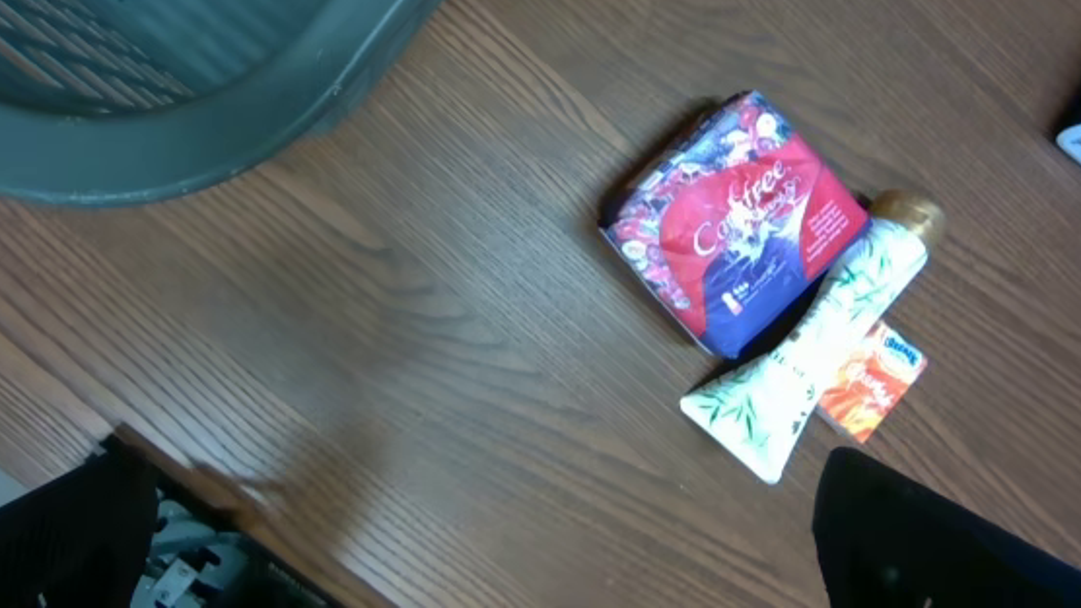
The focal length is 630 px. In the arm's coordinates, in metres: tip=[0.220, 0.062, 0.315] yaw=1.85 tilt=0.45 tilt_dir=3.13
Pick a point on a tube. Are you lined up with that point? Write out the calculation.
Tube: at (751, 406)
Spot straight below the gripper: (408, 296)
Gap right in the picture: about 0.217 m
Gap up in the picture: about -0.067 m
Picture right, in the arm's axes = (cos(yaw), sin(yaw)) = (cos(1.85), sin(1.85)) = (-0.276, 0.961)
Picture up, in the arm's axes = (-sin(yaw), cos(yaw)) = (-0.961, -0.276)
Move = gap right * picture right + gap up * picture up = 0.217 * (-0.276, 0.961) + (-0.067) * (-0.961, -0.276) = (0.004, 0.227) m
New position = tip + move = (0.220, 0.062) + (0.004, 0.227) = (0.224, 0.289) m
Length of the move = sqrt(0.004^2 + 0.227^2) = 0.227 m
Lined up (within 0.02 m)? 0.227 >= 0.02, so no
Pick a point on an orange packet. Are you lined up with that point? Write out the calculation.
Orange packet: at (875, 375)
Spot straight below the gripper: (408, 296)
Gap right in the picture: about 0.314 m
Gap up in the picture: about -0.052 m
Picture right, in the arm's axes = (cos(yaw), sin(yaw)) = (cos(1.85), sin(1.85)) = (-0.276, 0.961)
Picture up, in the arm's axes = (-sin(yaw), cos(yaw)) = (-0.961, -0.276)
Move = gap right * picture right + gap up * picture up = 0.314 * (-0.276, 0.961) + (-0.052) * (-0.961, -0.276) = (-0.037, 0.316) m
New position = tip + move = (0.220, 0.062) + (-0.037, 0.316) = (0.183, 0.378) m
Length of the move = sqrt((-0.037)^2 + 0.316^2) = 0.318 m
Lined up (within 0.02 m)? 0.318 >= 0.02, so no
